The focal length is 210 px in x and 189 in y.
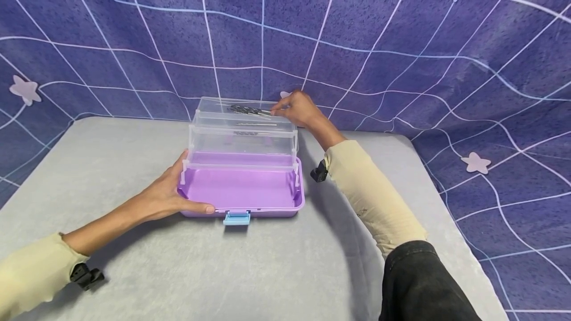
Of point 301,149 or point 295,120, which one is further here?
point 301,149

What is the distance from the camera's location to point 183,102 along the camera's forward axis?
56.5cm

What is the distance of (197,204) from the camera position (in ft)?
1.28

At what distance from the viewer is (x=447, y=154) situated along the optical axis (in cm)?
58.5

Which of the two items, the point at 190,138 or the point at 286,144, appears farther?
the point at 286,144

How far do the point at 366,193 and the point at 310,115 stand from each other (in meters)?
0.21

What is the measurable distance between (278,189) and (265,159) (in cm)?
8.7

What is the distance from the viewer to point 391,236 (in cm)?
30.6

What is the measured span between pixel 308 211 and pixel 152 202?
31.5 cm

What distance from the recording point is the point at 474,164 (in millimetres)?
520

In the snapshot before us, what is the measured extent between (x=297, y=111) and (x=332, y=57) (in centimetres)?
13.2

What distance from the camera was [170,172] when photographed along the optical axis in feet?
1.38

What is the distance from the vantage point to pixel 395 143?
0.70 meters

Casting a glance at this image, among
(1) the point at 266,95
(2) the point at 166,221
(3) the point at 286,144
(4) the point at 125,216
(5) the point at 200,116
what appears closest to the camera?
(4) the point at 125,216

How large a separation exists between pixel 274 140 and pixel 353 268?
39.6cm

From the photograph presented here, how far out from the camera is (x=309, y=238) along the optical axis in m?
0.47

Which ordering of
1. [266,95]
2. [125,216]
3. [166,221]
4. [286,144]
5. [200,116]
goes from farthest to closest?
[286,144], [266,95], [200,116], [166,221], [125,216]

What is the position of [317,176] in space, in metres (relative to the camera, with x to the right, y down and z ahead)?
(0.054, 0.037, 0.434)

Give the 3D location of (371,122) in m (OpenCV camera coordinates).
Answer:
(0.252, -0.131, 0.663)

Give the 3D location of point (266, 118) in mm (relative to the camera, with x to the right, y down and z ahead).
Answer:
(-60, -117, 529)

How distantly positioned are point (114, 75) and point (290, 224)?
21.54 inches

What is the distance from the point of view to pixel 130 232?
0.43 meters

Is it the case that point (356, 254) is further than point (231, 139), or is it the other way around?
point (231, 139)
